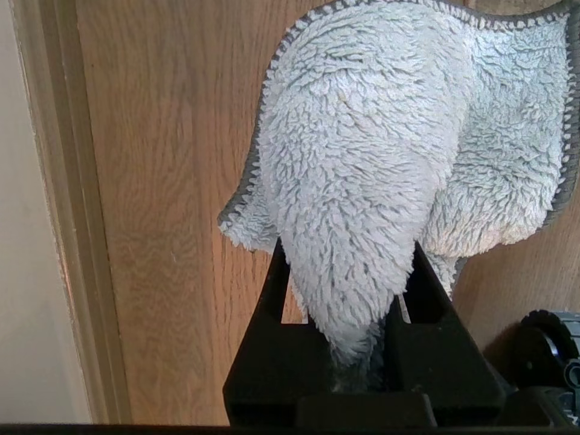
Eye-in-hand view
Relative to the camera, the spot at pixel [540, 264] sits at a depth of 506 mm.
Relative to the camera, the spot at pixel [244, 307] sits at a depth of 551 mm.
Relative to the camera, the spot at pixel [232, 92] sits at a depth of 440 mm.
